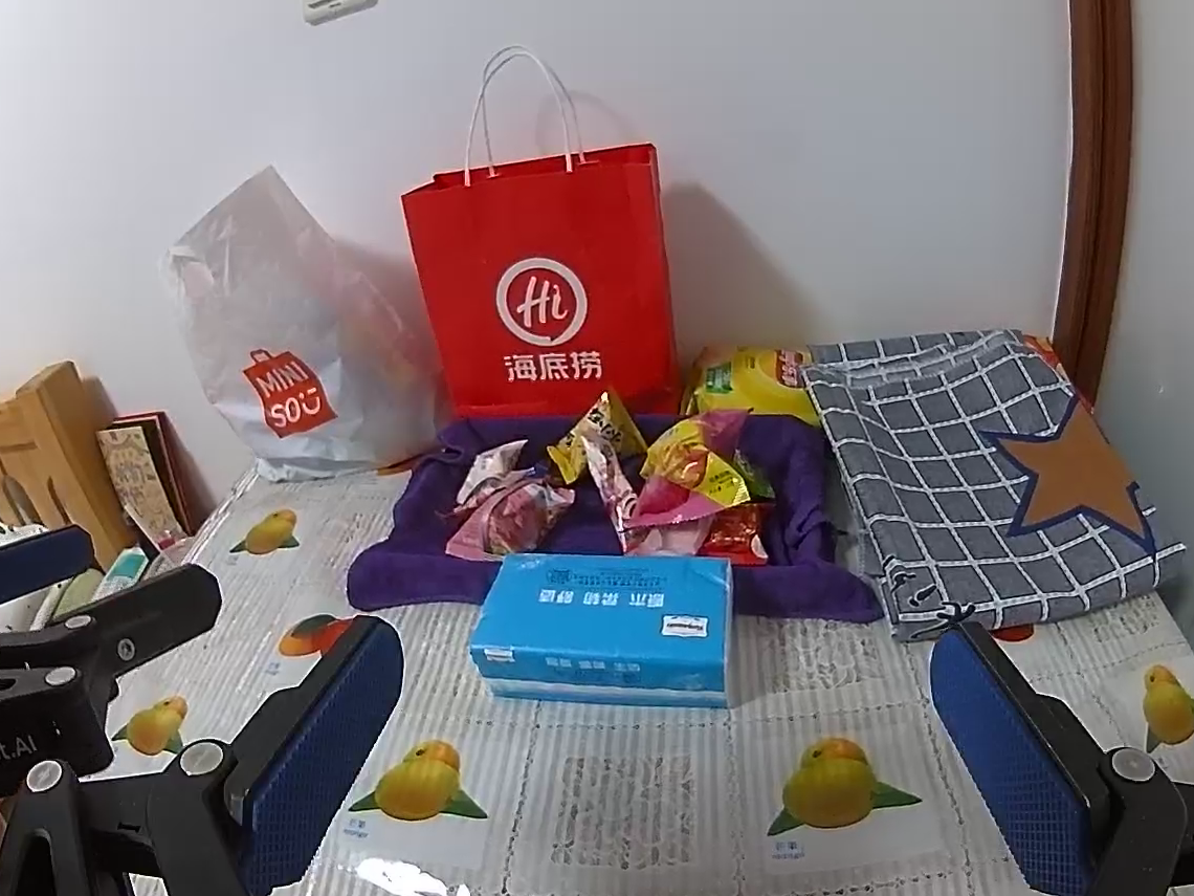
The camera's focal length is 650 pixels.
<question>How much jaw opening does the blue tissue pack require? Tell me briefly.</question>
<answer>Something like 9.3cm.</answer>
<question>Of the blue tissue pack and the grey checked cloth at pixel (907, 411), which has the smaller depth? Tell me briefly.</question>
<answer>The blue tissue pack, I think.</answer>
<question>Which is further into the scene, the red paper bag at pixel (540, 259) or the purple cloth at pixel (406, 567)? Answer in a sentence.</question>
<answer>The red paper bag, it's more distant.</answer>
